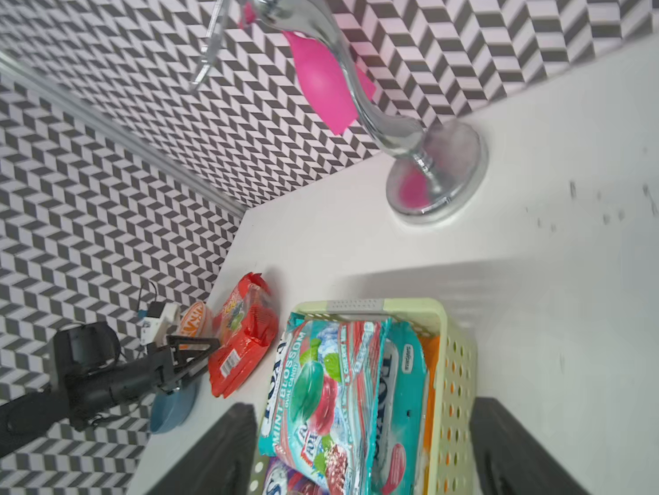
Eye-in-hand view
What planar move lines the claw up with the pale green basket at pixel <451, 460>, no forward motion? (in centimeters) Count left and up as positive.
Answer:
[-7.4, -13.8]
How far does the hand need to go straight ahead to be even with the pale green basket at pixel <451, 460>? (in centimeters)
Answer:
6.3
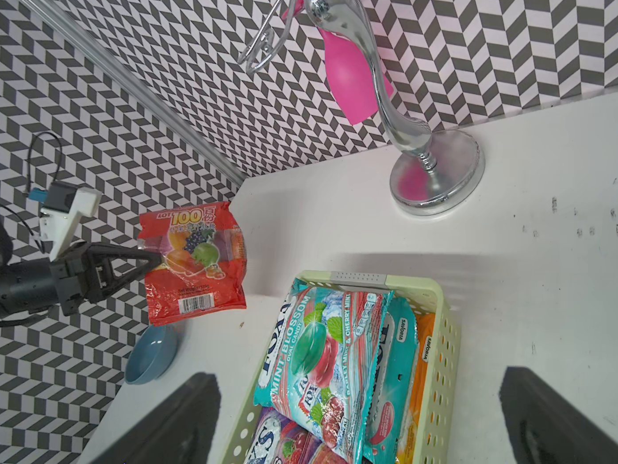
How far does the hand need to go straight ahead to be even with the pale green basket at pixel <420, 289>? (in centimeters)
Answer:
16.1
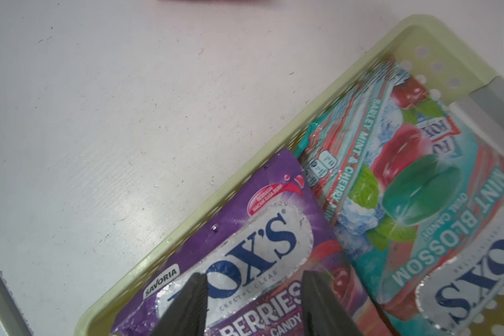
How far does the hand need to go straight ahead to be even with the pale green basket at pixel <419, 41>? (in centimeters)
Answer:
10.1
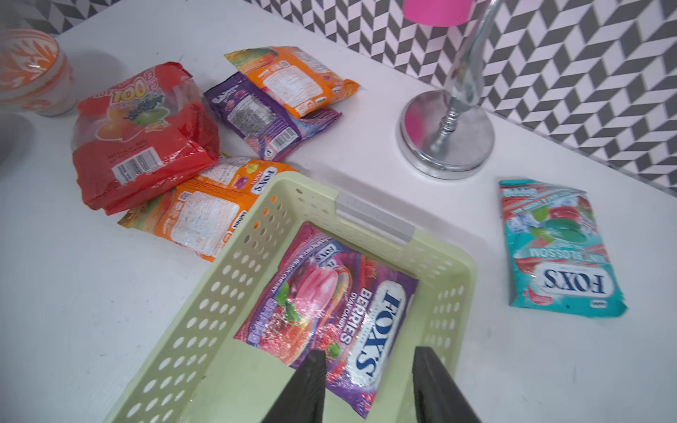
How far does the hand need to go straight ahead to be even with the teal bag at pixel <562, 272>? (in centimeters)
Answer:
17.2
